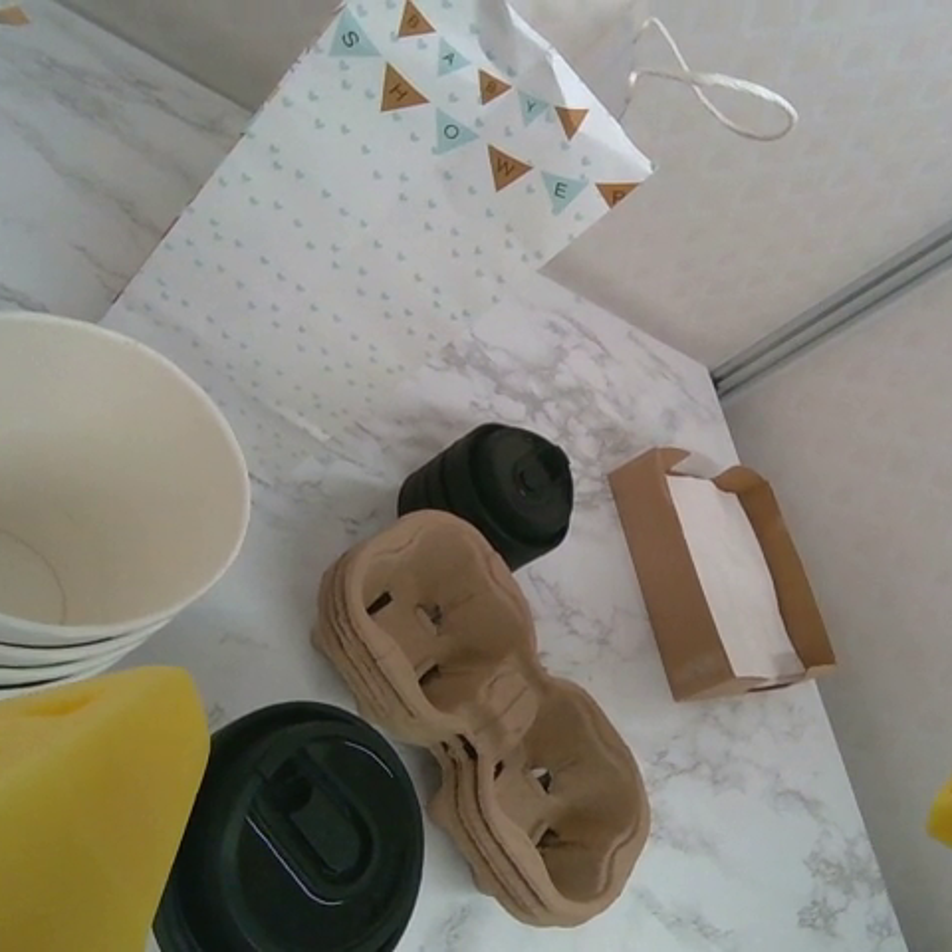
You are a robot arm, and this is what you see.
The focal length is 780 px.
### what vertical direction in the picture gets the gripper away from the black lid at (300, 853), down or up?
Up.

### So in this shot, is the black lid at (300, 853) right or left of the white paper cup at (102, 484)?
Right.

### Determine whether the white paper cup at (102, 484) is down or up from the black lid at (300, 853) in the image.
Up.

